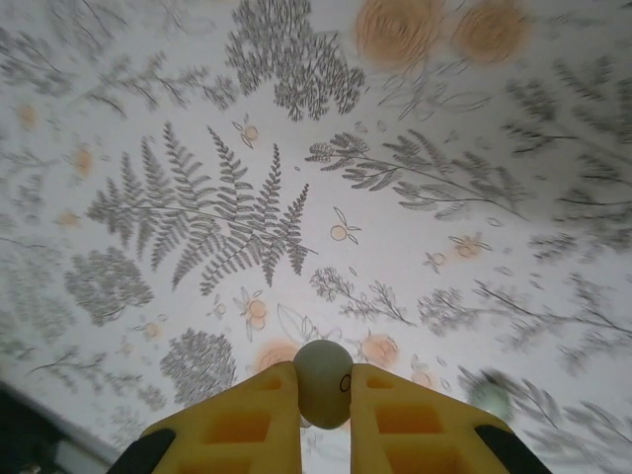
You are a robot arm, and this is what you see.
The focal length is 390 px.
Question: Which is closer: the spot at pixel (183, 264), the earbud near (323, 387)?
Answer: earbud near (323, 387)

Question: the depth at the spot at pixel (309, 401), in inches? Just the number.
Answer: 3.4

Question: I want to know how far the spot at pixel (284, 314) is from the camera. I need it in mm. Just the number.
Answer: 220

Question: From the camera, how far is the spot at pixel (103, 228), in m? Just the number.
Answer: 0.256

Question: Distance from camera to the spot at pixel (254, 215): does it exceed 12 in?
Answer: no

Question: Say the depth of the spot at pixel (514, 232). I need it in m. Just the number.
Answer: 0.177

